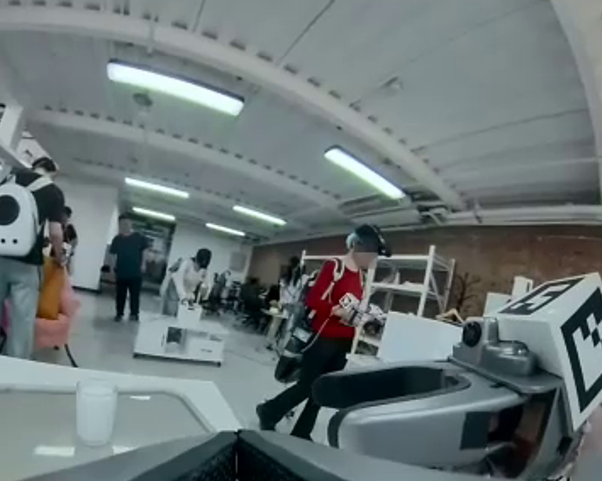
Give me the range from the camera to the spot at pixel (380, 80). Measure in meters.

around 2.20m

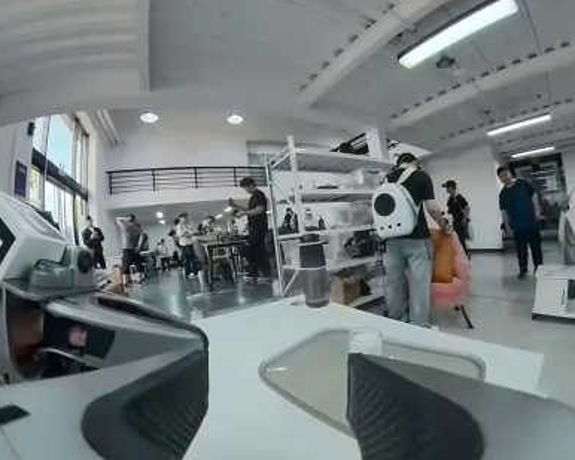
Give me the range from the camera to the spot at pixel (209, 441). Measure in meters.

around 0.22m

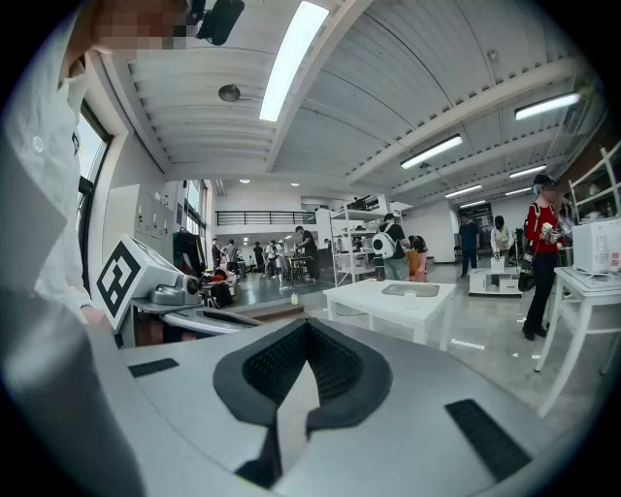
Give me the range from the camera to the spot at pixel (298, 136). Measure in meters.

around 2.02m

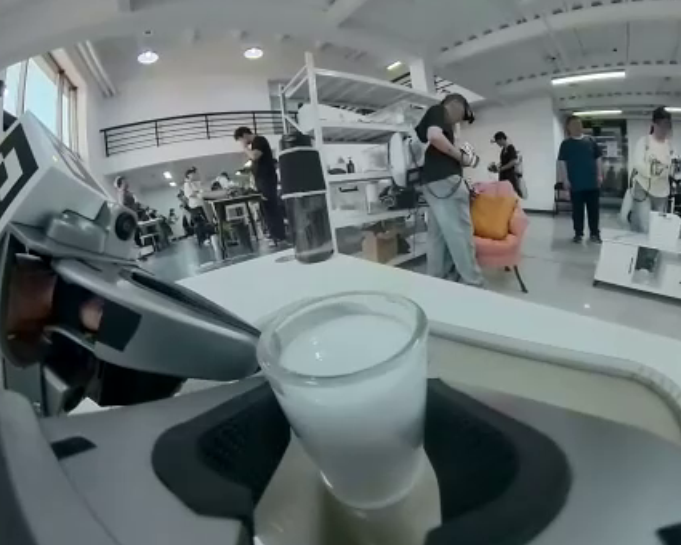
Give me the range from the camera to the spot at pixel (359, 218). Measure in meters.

around 2.14m

